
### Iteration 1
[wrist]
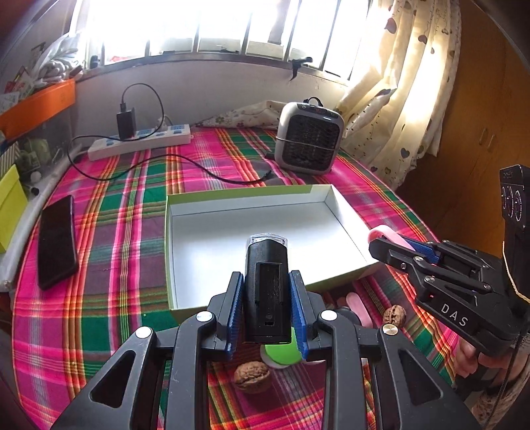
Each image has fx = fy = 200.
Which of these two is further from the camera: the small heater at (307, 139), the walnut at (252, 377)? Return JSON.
{"result": "small heater"}


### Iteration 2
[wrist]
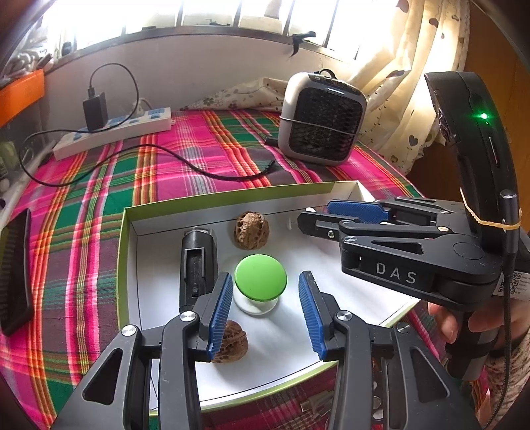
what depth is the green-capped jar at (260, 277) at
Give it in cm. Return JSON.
{"result_cm": 12.4}


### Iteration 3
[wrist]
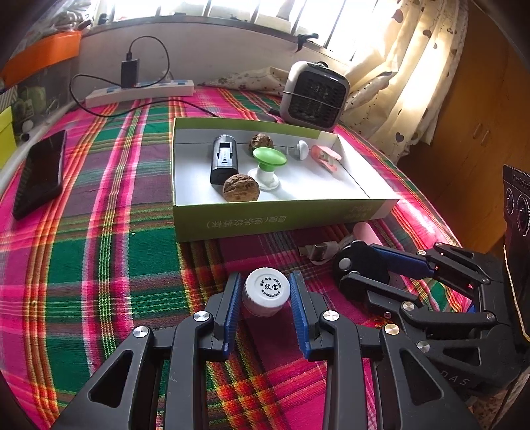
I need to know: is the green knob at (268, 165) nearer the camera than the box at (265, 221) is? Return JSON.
{"result": false}

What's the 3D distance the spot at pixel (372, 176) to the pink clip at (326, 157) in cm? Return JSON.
{"result_cm": 6.6}

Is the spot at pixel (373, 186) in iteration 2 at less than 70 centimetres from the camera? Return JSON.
{"result": true}

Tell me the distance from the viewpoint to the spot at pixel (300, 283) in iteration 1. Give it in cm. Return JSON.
{"result_cm": 10.1}

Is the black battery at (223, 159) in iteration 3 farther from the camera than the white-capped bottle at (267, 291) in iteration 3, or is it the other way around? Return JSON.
{"result": "black battery"}

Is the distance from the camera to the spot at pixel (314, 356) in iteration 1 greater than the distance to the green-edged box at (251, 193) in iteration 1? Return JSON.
{"result": false}

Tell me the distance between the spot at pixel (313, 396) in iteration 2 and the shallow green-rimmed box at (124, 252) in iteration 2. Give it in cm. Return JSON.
{"result_cm": 16.3}

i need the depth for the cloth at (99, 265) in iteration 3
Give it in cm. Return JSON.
{"result_cm": 10.5}

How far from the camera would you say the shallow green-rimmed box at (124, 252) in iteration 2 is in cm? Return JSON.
{"result_cm": 11.8}

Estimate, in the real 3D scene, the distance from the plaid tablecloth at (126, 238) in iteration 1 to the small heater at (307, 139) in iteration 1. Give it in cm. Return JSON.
{"result_cm": 32.4}

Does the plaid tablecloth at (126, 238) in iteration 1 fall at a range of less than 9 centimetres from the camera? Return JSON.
{"result": false}

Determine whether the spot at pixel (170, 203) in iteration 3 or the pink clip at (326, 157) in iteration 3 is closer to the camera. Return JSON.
{"result": "spot at pixel (170, 203) in iteration 3"}

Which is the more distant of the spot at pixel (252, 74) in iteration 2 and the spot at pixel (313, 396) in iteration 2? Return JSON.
{"result": "spot at pixel (252, 74) in iteration 2"}

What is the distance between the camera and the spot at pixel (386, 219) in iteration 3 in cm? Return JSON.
{"result_cm": 23.4}

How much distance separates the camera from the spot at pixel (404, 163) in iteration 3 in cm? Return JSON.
{"result_cm": 87.6}

